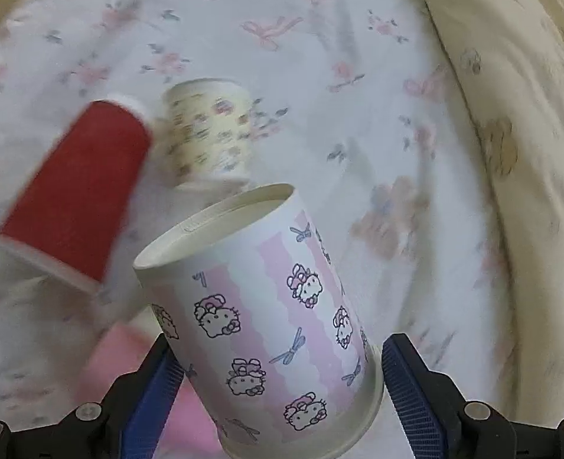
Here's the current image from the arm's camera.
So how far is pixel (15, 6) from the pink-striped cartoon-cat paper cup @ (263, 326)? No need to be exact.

18in

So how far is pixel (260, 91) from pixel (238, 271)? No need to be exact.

10in

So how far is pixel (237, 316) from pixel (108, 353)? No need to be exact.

6in

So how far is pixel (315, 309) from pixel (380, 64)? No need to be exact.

13in

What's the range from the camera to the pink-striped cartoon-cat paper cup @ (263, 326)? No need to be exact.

3in

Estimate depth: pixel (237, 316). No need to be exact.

3in

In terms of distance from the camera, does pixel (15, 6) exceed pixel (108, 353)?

Yep

